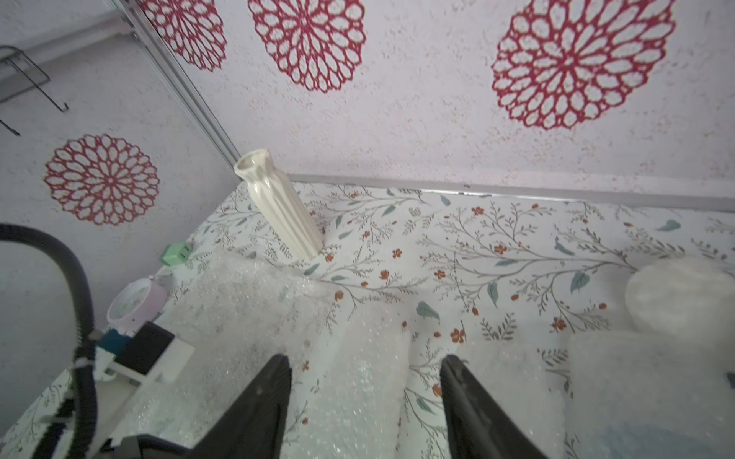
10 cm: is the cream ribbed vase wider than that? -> nope
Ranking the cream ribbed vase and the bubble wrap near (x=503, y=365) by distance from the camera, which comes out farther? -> the cream ribbed vase
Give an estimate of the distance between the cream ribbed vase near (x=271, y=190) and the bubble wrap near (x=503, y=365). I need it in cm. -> roughly 32.1 cm
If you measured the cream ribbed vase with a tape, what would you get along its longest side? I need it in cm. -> roughly 18.6 cm
